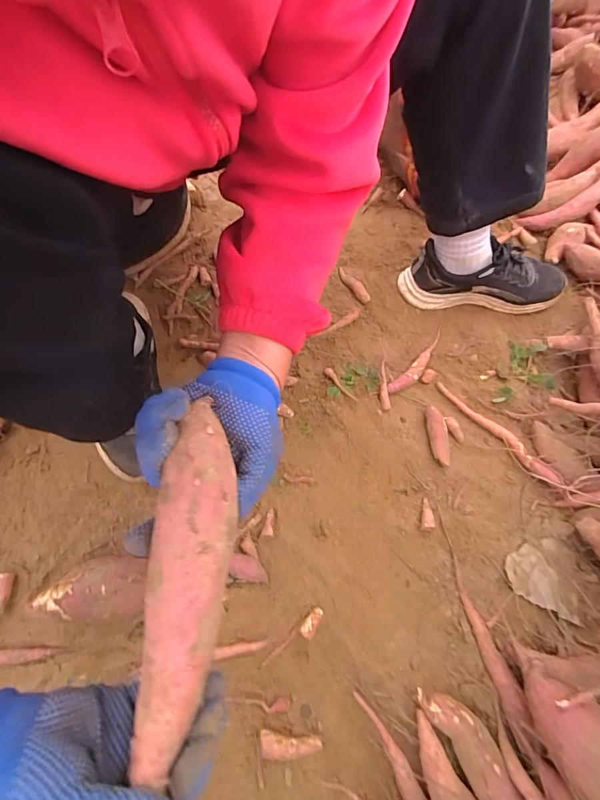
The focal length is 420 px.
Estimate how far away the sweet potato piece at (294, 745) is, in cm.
41.0
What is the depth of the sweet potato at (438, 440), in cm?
58.0
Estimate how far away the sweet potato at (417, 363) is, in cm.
63.8
